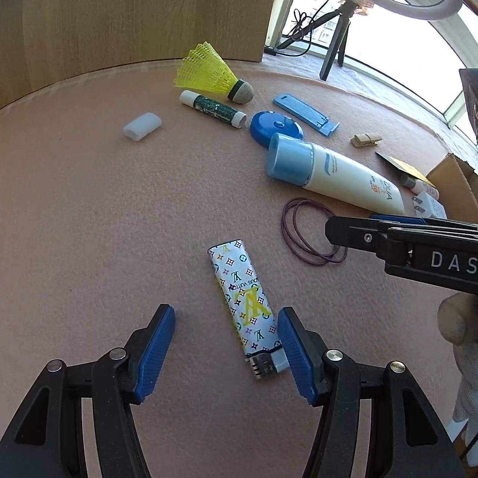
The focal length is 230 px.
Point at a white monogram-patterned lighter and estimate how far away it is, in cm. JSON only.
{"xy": [253, 318], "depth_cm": 12.1}
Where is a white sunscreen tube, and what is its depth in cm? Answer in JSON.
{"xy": [310, 166], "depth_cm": 14.9}
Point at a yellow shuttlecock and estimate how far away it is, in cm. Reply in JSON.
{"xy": [203, 71], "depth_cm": 17.3}
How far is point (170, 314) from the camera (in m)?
0.112
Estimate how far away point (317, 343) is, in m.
0.084
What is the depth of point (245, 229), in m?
0.151
